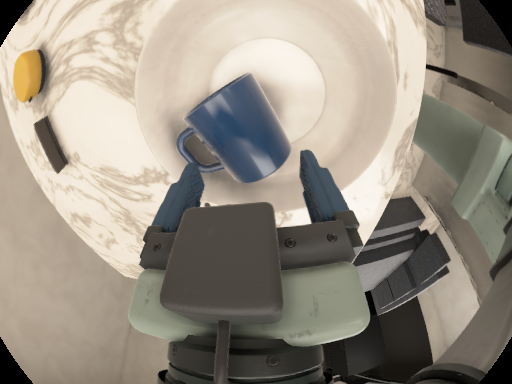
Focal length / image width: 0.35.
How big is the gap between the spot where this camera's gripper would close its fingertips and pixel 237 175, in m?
0.03

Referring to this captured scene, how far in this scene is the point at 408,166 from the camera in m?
1.15

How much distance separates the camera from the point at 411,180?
1250 mm

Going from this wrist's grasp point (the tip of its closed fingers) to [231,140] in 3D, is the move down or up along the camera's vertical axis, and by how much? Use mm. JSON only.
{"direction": "up", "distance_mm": 24}

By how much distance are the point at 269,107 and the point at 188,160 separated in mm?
111

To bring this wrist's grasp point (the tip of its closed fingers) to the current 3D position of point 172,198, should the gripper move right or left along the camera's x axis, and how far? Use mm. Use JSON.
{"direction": "left", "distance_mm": 52}

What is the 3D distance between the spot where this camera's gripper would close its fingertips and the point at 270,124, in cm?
4.6

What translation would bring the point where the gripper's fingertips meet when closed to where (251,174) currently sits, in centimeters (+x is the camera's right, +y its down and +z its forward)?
(0.2, 0.4, 2.0)

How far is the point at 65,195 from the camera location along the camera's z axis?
30.6 centimetres

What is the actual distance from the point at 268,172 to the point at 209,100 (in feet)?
0.29

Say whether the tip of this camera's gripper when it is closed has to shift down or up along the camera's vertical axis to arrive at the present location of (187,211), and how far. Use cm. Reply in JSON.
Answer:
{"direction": "down", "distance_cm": 2.8}

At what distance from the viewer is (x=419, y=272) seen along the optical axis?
40.75 inches

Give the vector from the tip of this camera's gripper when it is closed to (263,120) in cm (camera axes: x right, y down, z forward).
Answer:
(1.3, -4.3, -0.7)

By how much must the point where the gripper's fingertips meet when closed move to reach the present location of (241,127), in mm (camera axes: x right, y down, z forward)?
(-6, -34, -13)

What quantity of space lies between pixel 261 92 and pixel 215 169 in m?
0.10

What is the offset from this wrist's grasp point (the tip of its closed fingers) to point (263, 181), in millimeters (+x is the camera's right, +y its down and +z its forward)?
(17, 6, 96)

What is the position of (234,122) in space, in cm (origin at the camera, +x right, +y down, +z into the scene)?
(-1.8, -5.8, 14.0)

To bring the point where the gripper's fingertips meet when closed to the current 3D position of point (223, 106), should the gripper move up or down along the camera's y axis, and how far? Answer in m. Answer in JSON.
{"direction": "up", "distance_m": 0.048}

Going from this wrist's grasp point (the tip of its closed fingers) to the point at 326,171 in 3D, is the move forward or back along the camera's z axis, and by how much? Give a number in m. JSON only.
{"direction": "back", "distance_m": 0.040}

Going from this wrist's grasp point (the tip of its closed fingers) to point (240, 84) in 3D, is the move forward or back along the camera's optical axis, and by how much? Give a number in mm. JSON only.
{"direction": "back", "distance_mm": 30}
